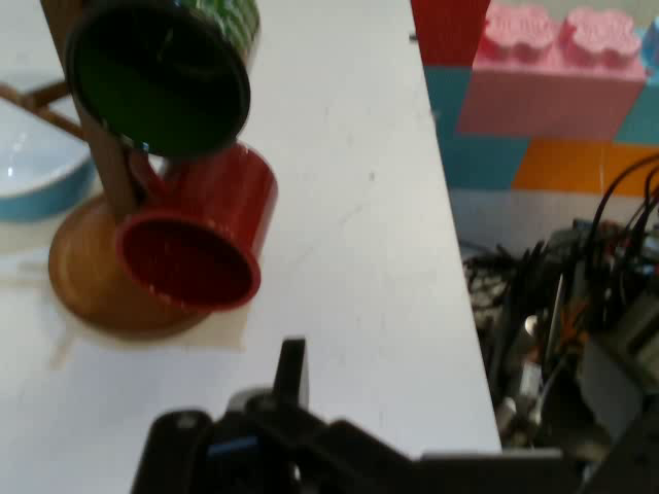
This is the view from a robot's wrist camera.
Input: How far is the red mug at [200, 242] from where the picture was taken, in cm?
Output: 49.7
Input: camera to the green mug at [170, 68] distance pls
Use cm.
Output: 37.2
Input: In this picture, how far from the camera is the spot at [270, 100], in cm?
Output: 65.4
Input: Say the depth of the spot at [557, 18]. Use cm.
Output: 176.1
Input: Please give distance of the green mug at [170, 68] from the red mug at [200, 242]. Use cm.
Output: 16.2
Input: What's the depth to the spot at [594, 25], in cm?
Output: 111.5
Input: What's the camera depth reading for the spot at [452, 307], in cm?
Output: 51.5
